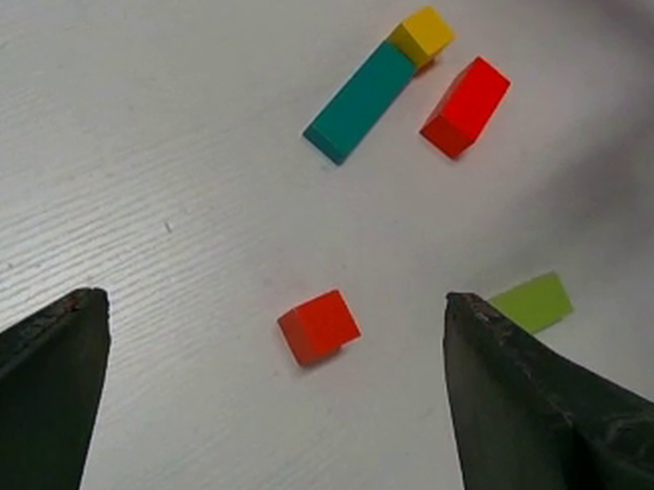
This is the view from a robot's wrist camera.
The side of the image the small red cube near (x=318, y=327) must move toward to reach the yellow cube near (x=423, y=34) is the right.
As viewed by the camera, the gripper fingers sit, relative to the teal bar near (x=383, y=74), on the left.
